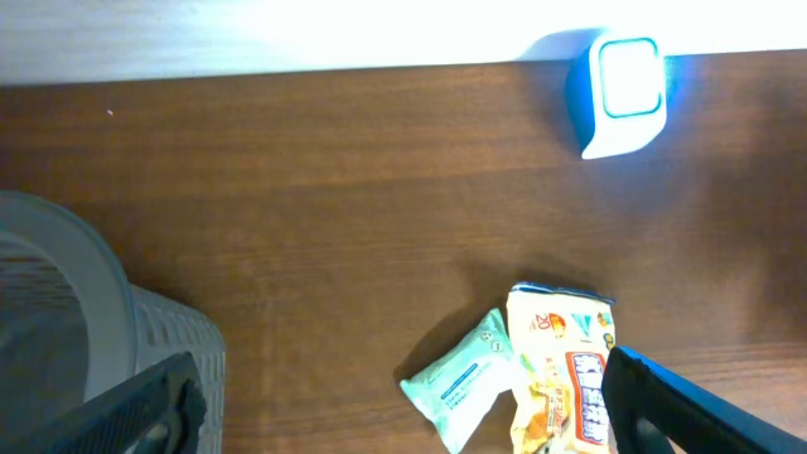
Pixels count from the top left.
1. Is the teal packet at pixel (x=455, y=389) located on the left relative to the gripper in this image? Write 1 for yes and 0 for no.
0
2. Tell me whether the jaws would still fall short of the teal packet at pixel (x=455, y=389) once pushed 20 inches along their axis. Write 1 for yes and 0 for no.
0
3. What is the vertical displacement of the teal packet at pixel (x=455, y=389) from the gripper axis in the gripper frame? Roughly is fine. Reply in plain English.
On the wrist cam picture, the teal packet at pixel (x=455, y=389) is away from where the fingers aim, vertically, by 10 inches down.
